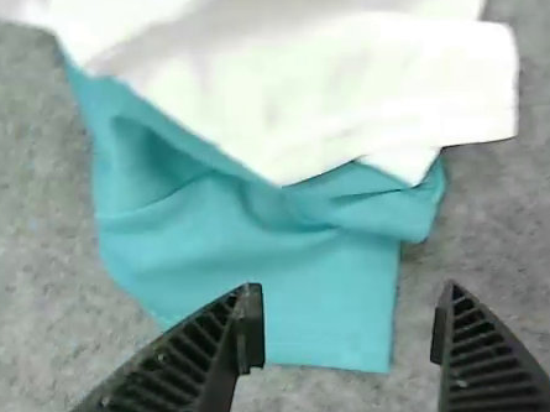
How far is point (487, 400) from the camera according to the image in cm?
9.0

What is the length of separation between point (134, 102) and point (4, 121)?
8.4 centimetres

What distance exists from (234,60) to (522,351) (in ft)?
0.339

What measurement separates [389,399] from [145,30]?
161mm

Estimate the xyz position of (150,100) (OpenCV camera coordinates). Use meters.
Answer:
(-0.033, -0.028, 0.151)

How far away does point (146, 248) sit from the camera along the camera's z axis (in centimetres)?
18.2

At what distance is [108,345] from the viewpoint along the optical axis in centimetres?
21.6

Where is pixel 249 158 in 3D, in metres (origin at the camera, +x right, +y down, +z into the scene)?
(-0.008, -0.014, 0.164)

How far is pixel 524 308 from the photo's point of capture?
21.4 cm

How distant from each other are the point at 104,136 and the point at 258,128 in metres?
0.045

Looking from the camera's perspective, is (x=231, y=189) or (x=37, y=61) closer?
(x=231, y=189)

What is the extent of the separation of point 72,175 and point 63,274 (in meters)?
0.038

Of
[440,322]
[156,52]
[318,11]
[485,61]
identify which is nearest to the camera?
[440,322]

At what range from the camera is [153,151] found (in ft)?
0.562

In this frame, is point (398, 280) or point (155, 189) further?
point (398, 280)

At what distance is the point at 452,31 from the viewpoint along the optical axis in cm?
18.4

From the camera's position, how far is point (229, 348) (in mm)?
112

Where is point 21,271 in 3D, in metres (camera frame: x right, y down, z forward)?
(-0.095, 0.025, 0.215)

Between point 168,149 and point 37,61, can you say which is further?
point 37,61

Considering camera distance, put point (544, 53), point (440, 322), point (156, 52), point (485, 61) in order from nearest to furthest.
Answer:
point (440, 322) → point (156, 52) → point (485, 61) → point (544, 53)

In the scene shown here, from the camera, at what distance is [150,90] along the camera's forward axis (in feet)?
0.487

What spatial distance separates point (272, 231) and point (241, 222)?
1.1 centimetres

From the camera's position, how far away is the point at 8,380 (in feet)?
0.712
